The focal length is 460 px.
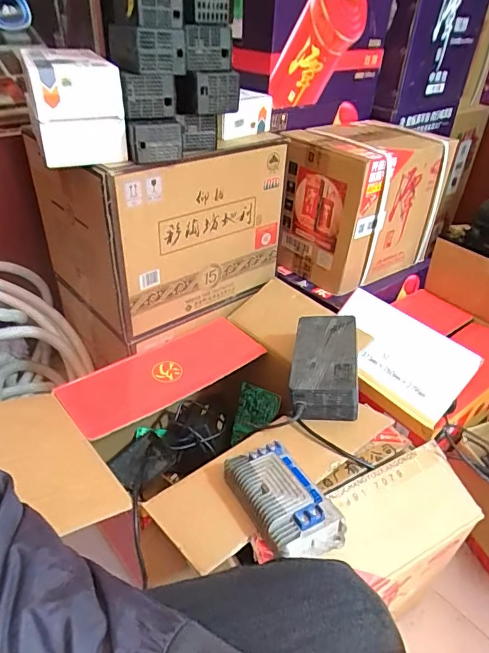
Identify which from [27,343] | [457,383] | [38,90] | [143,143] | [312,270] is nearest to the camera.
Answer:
[38,90]

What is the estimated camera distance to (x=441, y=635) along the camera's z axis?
0.75m

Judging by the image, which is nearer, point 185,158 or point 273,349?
point 185,158

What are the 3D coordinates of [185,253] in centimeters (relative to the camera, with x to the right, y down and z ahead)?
(-10.7, -13.2, 83.1)

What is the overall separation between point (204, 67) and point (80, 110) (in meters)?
0.19

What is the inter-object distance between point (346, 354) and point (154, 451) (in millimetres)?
438

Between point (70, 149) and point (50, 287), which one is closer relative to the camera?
point (70, 149)

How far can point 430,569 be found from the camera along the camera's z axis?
64.0 cm

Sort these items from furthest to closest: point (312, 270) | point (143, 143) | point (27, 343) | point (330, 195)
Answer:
1. point (27, 343)
2. point (312, 270)
3. point (330, 195)
4. point (143, 143)

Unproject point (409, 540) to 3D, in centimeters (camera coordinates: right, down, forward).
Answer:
(20.7, 26.8, 57.3)

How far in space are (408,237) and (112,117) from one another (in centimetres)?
67.0

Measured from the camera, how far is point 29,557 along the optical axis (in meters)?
0.27

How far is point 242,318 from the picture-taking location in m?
0.96

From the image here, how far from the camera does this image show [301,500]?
53.9 centimetres

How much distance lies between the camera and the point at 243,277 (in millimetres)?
956

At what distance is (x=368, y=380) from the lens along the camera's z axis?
83.4 centimetres

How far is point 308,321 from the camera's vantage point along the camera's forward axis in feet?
2.67

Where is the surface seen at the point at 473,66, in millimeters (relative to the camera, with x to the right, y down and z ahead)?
(746, -846, 1487)

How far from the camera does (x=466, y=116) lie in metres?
1.30

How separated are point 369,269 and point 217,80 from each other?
0.51 metres

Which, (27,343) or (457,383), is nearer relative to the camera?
(457,383)

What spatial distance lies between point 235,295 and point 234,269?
0.06 m

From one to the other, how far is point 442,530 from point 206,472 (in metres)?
0.32
